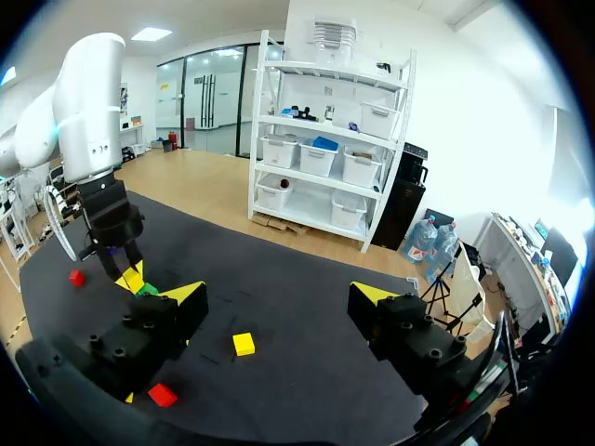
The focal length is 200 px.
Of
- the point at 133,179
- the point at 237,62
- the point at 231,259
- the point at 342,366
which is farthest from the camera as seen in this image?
the point at 237,62

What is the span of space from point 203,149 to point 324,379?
168.85 inches

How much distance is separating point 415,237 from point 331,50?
1.740 m

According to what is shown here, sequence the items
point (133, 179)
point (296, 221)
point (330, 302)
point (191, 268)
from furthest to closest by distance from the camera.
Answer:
point (133, 179)
point (296, 221)
point (191, 268)
point (330, 302)

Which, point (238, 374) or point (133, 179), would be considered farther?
point (133, 179)

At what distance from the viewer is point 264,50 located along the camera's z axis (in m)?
1.108

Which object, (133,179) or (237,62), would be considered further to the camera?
(237,62)

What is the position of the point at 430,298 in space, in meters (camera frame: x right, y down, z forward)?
(1.207, 0.681, 1.172)

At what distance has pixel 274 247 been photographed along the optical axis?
51.5 centimetres

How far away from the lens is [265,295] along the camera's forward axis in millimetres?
387

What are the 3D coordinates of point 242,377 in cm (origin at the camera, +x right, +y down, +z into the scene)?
(-6.7, 26.1, 23.1)

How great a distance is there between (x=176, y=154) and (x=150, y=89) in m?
1.883

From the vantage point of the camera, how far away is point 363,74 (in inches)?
40.27

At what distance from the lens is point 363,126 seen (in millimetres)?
1190

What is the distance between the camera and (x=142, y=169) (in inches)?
108.26

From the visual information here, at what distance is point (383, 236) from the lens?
5.558 ft

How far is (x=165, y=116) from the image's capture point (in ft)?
11.437

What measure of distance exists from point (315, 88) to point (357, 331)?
189.6 centimetres

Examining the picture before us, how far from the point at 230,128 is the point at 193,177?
53.66 inches

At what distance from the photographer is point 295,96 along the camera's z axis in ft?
5.425

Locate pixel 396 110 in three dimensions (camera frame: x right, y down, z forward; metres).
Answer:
(1.015, -0.958, 1.371)

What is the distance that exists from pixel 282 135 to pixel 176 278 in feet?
5.110

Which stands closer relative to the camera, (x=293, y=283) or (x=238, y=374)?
(x=238, y=374)
